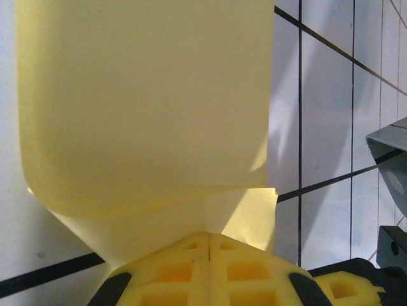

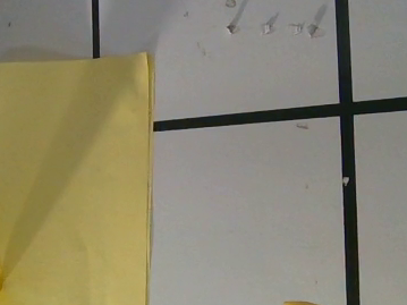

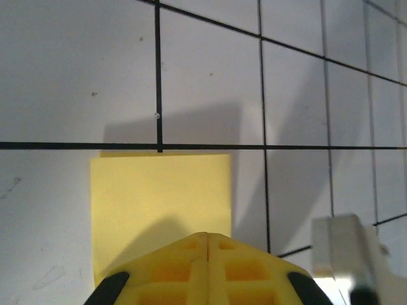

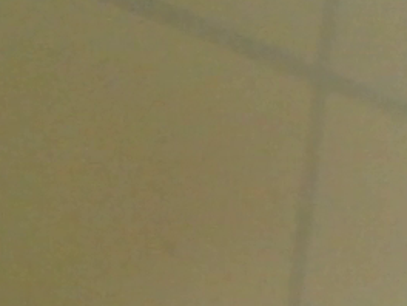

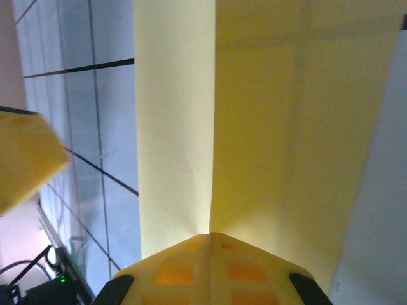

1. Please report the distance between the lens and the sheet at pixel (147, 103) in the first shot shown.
Approx. 3.2 inches
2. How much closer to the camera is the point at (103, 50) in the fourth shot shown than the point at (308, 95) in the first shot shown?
1.7 inches
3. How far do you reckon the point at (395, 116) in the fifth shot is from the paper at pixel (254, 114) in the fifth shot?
Approx. 1.9 inches
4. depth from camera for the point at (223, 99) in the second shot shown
Approx. 6.3 inches
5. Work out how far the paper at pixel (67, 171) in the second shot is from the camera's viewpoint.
Approx. 7.7 inches
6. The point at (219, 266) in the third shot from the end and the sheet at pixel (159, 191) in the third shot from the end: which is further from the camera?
The sheet at pixel (159, 191) in the third shot from the end
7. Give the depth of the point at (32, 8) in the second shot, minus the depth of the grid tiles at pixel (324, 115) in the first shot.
1.2 inches
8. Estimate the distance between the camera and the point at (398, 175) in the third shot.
Approx. 14.5 inches
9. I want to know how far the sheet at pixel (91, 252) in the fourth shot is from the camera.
Approx. 4.3 inches
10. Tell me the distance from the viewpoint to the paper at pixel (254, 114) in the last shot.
Approx. 4.2 inches
